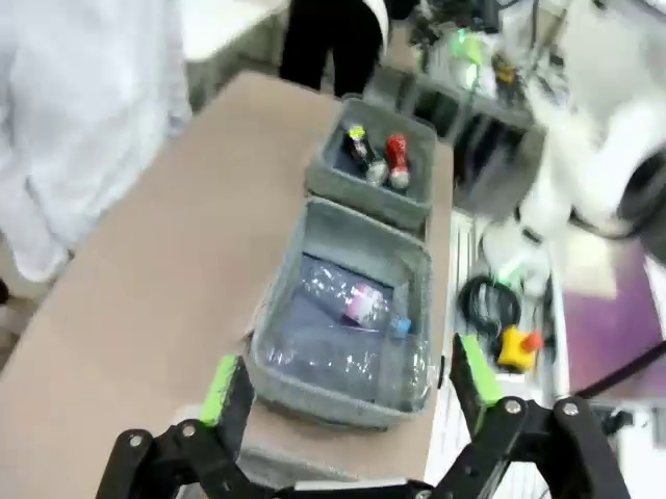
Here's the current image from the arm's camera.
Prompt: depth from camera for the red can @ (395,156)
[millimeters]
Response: 763 mm

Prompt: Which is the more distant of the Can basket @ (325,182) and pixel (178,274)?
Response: the Can basket @ (325,182)

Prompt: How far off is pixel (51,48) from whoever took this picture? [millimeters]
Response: 331 mm

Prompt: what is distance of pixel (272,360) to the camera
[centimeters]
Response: 48.5 cm

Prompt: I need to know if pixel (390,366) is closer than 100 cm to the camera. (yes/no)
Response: yes

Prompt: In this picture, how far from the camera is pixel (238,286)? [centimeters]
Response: 54.8 cm

